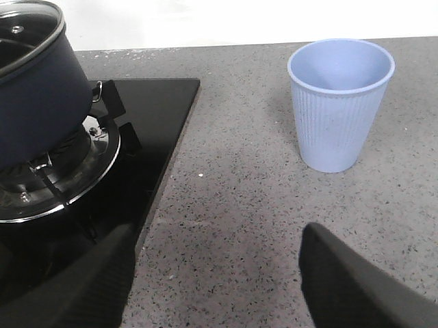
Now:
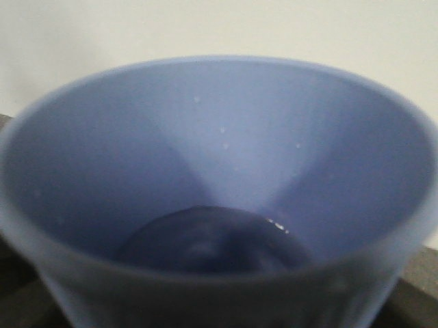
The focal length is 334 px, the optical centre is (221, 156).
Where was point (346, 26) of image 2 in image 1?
out of view
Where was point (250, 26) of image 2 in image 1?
out of view
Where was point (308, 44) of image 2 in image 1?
out of view
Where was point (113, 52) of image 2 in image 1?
out of view
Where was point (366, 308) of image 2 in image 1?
on the gripper
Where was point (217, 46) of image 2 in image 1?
out of view
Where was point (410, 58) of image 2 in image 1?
out of view
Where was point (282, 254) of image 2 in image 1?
on the gripper
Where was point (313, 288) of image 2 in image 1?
on the gripper
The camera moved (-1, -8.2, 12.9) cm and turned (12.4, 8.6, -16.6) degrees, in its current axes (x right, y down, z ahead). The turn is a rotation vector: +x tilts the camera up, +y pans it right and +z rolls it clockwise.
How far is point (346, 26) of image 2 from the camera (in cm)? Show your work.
In image 1: out of view, so can't triangulate
Depth by eye ~ 32.7 cm
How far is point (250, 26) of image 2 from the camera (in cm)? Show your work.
In image 1: out of view, so can't triangulate
Depth by eye ~ 34.6 cm
